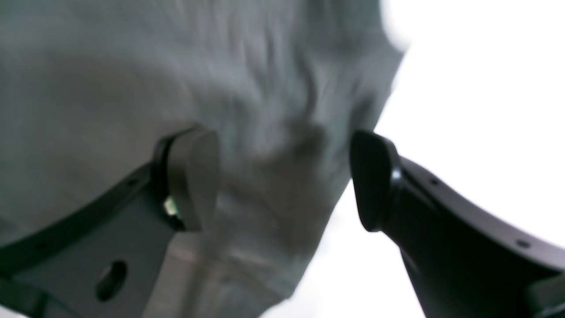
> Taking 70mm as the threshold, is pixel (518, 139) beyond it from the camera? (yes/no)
Yes.
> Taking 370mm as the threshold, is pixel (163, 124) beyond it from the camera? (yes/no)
No.
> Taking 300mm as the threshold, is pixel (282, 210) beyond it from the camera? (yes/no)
No.
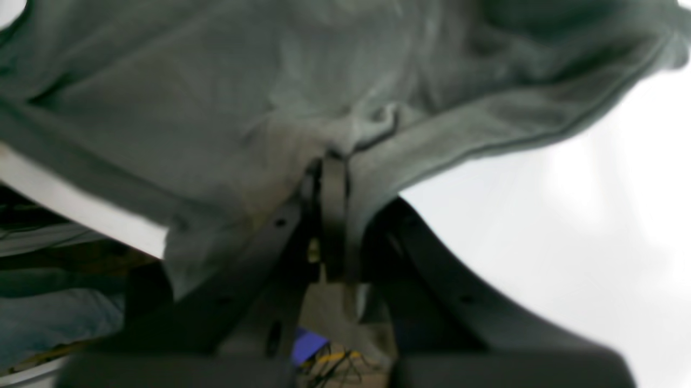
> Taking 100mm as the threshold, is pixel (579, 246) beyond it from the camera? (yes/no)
Yes.
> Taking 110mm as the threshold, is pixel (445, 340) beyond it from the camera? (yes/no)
No.
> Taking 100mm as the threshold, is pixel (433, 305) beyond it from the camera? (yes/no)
No.
